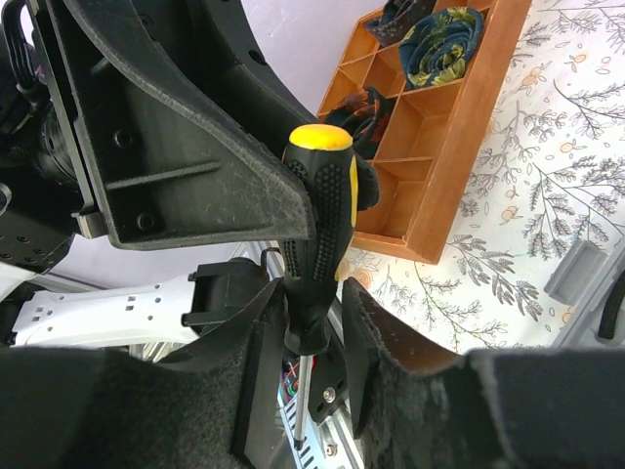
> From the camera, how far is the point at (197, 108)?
About 109 mm
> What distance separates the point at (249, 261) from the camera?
About 393 mm
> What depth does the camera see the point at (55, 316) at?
About 379 mm
